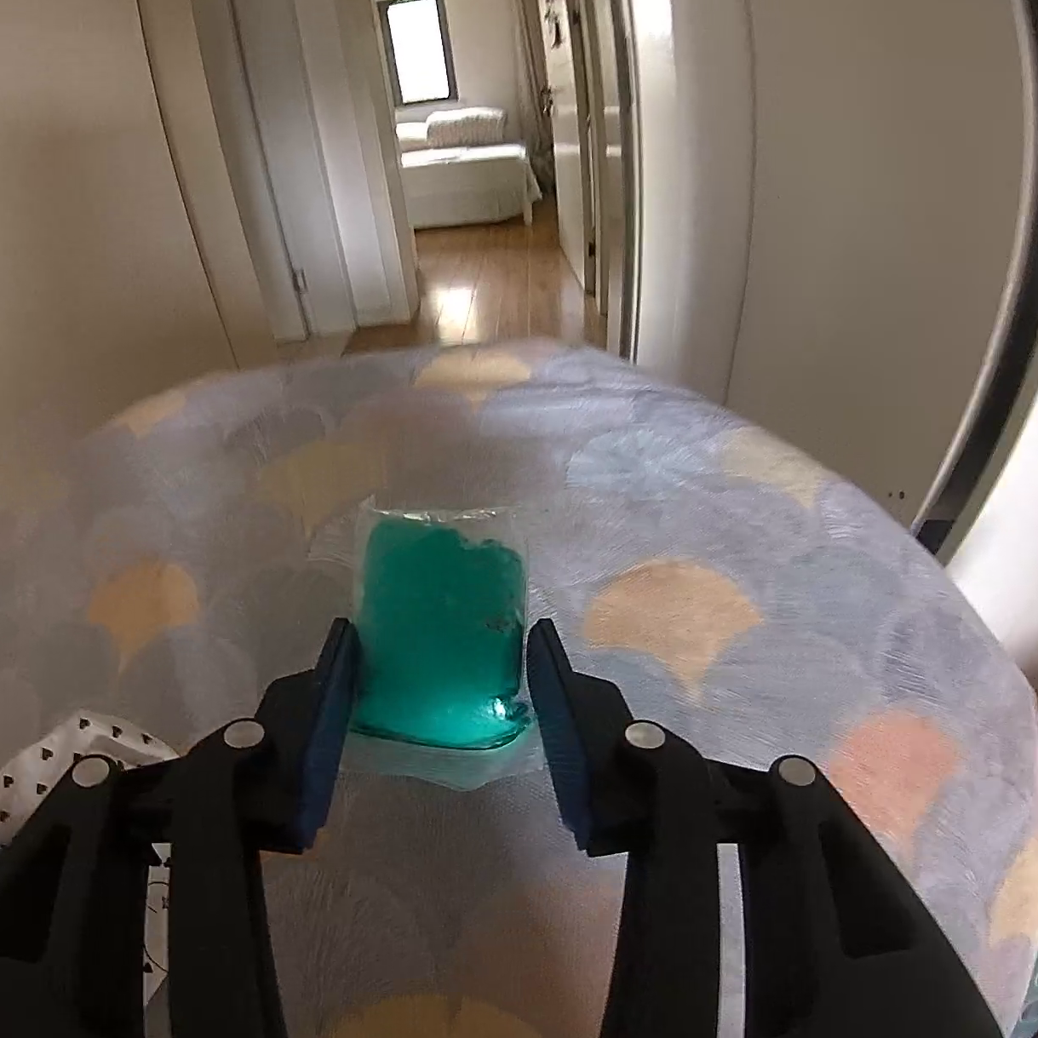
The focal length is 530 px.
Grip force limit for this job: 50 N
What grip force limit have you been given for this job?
The grip force limit is 50 N.
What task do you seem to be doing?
Gripping or moving a green packet
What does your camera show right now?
A black two-fingered gripper is around a clear packet of green contents, over a patterned surface with a hallway and a bedroom beyond.
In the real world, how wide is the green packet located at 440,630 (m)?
Approx. 0.038 m
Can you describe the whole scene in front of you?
My two black gripper fingers are on either side of a clear packet with green contents, above a grey-blue surface patterned with orange, yellow and pink fan shapes. Part of a white item with small black hearts shows at the left. Beyond the surface, pale walls and doors lead to a room with a wooden floor, a bed and a bright window.
